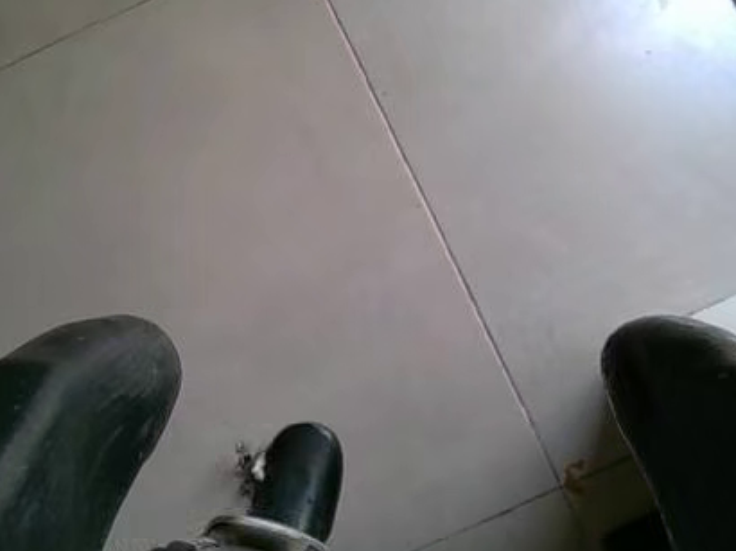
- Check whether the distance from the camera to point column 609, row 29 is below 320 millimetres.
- no
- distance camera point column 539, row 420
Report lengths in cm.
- 67.2 centimetres
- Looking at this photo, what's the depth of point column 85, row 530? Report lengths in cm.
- 7.4 centimetres
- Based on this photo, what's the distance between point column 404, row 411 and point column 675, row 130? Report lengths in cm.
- 36.2 centimetres
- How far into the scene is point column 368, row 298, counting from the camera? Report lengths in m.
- 0.684 metres
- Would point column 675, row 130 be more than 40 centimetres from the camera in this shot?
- yes
